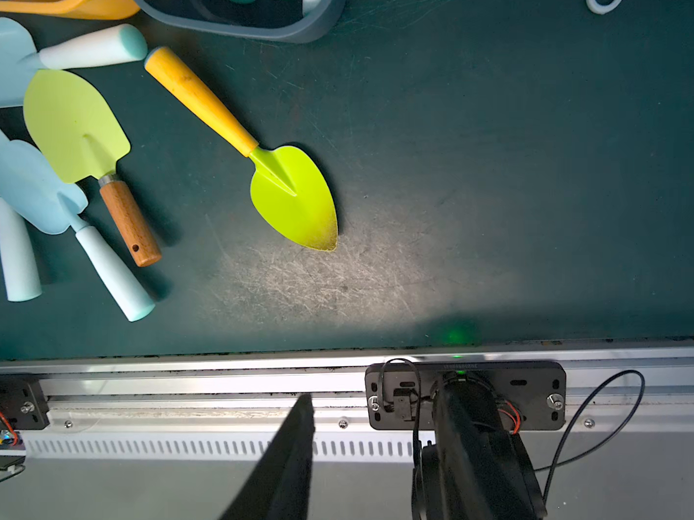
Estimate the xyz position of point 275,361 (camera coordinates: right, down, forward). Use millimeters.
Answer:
(-77, 102, 379)

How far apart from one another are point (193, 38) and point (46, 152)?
175mm

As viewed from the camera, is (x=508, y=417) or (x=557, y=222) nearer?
(x=557, y=222)

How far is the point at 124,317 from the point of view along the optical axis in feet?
1.29

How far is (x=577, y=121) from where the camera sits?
0.844 feet

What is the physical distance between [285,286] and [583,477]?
37.6 centimetres

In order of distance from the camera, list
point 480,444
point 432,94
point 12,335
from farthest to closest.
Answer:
point 12,335, point 432,94, point 480,444

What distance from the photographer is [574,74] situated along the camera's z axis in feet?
0.81

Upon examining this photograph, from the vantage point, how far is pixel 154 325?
1.279 ft

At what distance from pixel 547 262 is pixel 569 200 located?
0.183 feet

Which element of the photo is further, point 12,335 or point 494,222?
point 12,335

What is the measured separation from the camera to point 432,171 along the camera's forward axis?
11.39 inches

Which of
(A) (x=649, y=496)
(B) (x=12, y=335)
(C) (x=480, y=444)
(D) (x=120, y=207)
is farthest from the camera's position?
(B) (x=12, y=335)

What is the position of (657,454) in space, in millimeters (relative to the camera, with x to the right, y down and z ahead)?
(325, 189, 340)

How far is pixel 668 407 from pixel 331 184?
1.292 ft

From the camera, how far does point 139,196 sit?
342 millimetres

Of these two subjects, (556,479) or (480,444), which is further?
(556,479)

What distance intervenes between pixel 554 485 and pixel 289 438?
1.389ft

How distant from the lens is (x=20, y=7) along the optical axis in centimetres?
23.7

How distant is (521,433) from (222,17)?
46.3cm

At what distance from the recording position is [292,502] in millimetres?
85

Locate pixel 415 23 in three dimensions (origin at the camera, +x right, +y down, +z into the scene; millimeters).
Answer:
(57, -182, 254)

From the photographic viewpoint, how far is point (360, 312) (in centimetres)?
34.5
